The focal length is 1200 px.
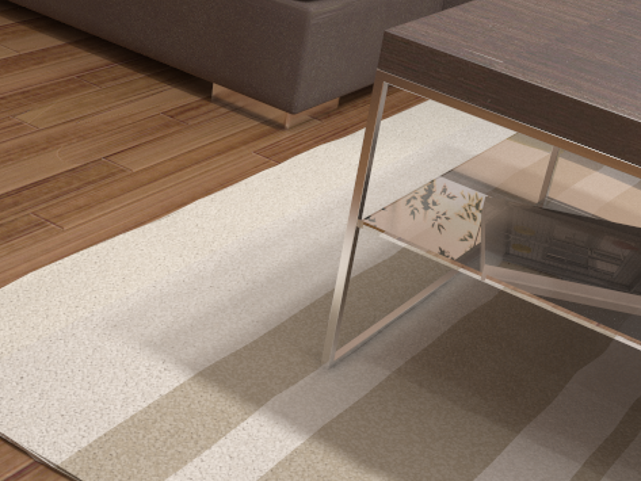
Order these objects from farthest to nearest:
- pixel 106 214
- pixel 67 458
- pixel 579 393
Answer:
1. pixel 106 214
2. pixel 579 393
3. pixel 67 458

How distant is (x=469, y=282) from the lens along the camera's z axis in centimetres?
223

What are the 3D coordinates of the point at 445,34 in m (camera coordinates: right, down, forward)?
(0.17, -0.28, 1.68)

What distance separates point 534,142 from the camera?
2189 mm

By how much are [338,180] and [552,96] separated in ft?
3.38

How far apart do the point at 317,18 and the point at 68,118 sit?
581 mm

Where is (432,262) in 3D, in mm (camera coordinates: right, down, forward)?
(214, 42, 2283)

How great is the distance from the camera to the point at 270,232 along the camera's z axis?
7.48 ft

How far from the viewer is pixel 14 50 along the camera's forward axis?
294 cm

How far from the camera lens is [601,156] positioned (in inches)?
60.4

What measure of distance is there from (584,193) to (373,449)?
1.98 feet

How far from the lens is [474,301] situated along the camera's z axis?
2.17 meters

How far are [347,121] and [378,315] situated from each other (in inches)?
35.9

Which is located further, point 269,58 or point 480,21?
point 269,58

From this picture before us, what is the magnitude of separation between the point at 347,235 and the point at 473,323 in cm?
41

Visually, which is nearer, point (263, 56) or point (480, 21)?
point (480, 21)

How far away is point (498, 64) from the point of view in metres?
1.60

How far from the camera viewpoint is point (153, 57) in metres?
2.89

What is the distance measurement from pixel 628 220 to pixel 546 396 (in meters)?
0.32

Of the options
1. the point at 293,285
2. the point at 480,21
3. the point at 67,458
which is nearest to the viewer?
the point at 67,458

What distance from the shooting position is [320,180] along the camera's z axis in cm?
253

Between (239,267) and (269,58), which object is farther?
(269,58)

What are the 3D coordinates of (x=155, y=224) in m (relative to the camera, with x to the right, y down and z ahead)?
(-0.31, -0.03, 2.24)
